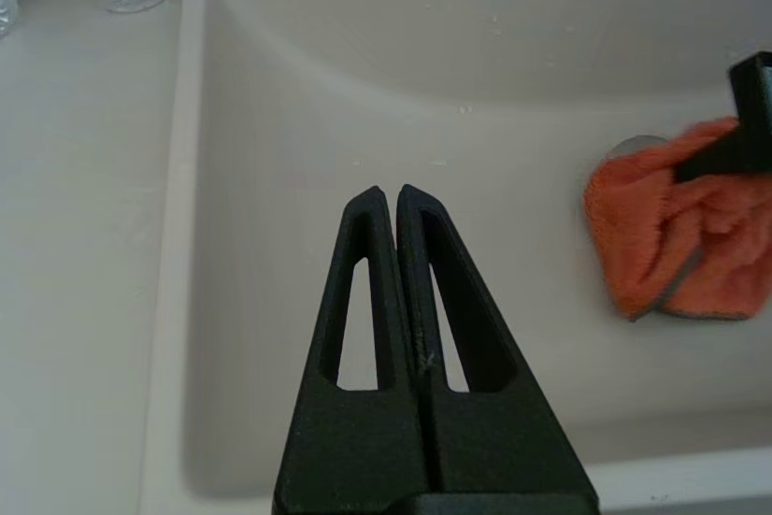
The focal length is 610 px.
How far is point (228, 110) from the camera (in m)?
0.337
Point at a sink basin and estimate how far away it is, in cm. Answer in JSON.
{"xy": [450, 70], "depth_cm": 43.8}
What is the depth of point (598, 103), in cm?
45.4
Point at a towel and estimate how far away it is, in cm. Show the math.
Position in the image: (699, 238)
Endpoints: (680, 137), (738, 319)
Size in pixels = √((738 - 680)² + (319 - 137)²) = 191 px
Actual size ≈ 11.2 cm
Distance = focal length · actual size / size in pixels = 610 · 11.2 / 191 = 35.8 cm
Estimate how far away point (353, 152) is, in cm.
42.8
